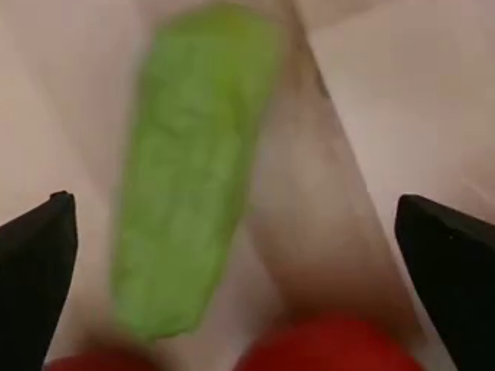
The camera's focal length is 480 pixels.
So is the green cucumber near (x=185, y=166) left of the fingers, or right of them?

left

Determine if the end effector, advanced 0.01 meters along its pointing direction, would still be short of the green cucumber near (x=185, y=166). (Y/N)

Y

